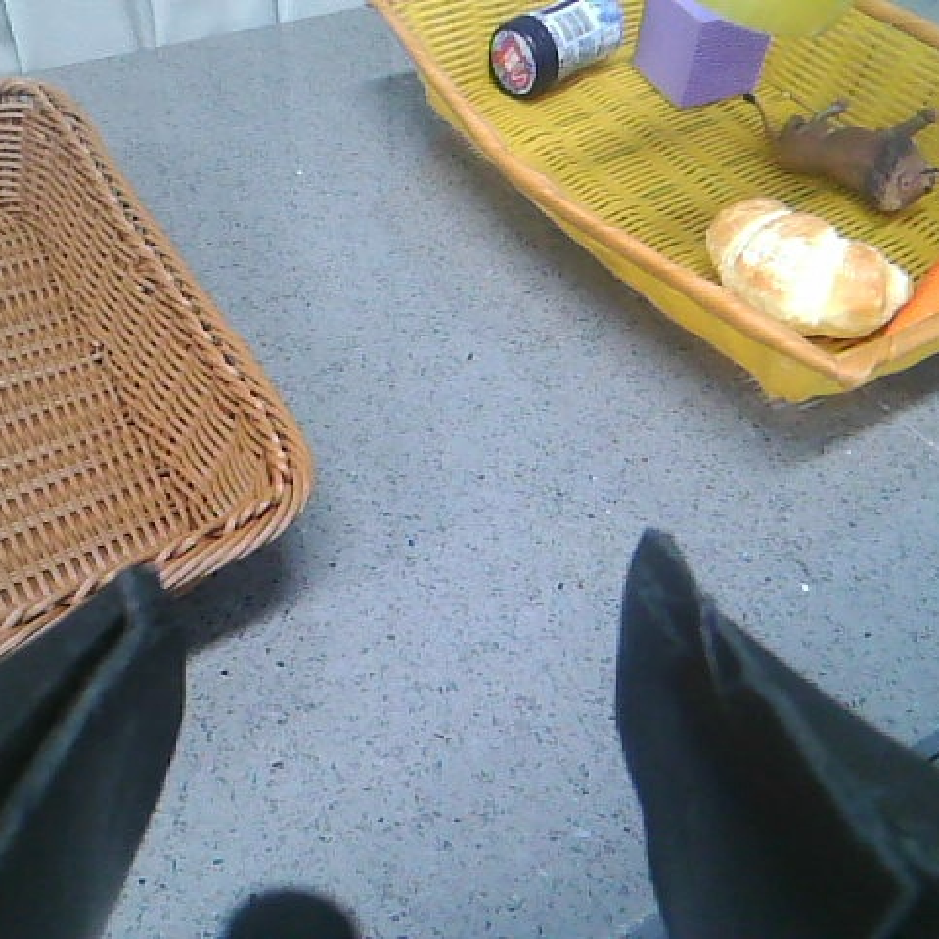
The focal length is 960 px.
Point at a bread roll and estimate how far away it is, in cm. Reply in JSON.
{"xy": [822, 282], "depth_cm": 42.9}
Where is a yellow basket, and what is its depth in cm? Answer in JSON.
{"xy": [630, 175], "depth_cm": 57.2}
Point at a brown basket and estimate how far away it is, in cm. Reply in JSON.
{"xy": [36, 415], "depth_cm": 41.0}
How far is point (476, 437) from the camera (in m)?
0.43
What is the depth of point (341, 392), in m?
0.45
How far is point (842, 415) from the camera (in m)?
0.44
